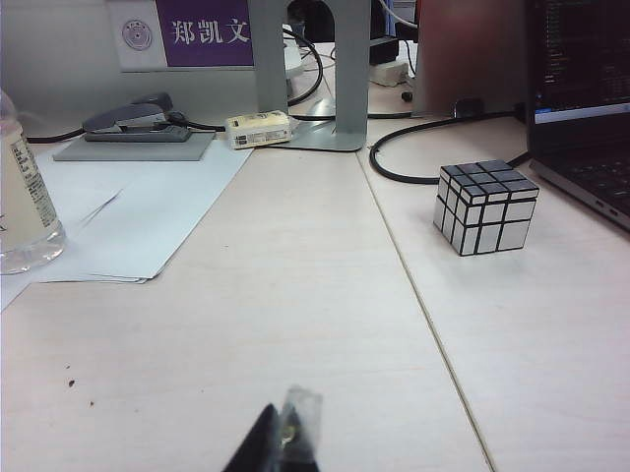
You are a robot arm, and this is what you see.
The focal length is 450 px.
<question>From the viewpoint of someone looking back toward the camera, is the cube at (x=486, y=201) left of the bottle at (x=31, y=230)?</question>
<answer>yes</answer>
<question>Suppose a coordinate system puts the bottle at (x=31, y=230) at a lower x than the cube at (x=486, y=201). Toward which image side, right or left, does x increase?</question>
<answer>right</answer>
